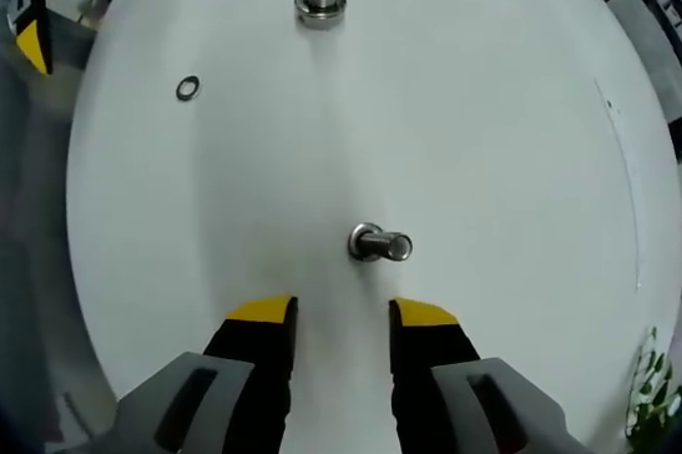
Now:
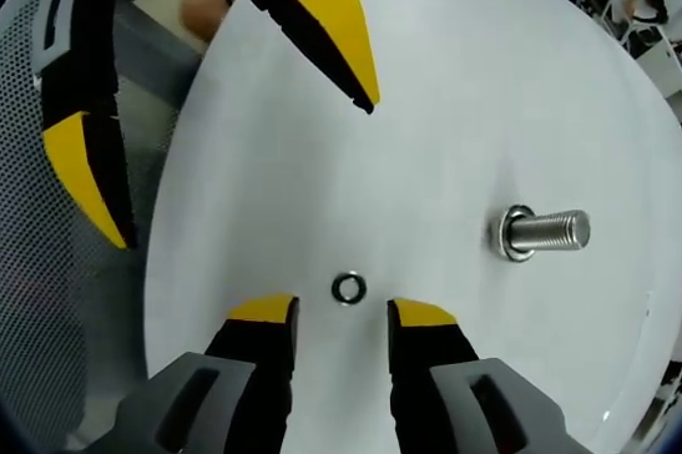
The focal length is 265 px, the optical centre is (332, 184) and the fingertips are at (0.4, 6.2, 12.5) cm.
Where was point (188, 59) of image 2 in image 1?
[86, 34]
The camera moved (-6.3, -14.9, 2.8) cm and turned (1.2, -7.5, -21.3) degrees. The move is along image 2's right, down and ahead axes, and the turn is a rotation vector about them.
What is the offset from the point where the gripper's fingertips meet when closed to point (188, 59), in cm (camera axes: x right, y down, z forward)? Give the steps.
Match in image 1: (86, 34)
Lens distortion: too large to triangulate
Depth ≈ 16.0 cm
Right of the camera ≈ -10.6 cm
Down from the camera ≈ -9.3 cm
From the fingertips = (right, down, depth) - fingertips = (-10.6, -9.3, 16.0) - (0.4, 6.2, 12.5) = (-11.0, -15.5, 3.5) cm
Would the fingertips close on that exact spot? no
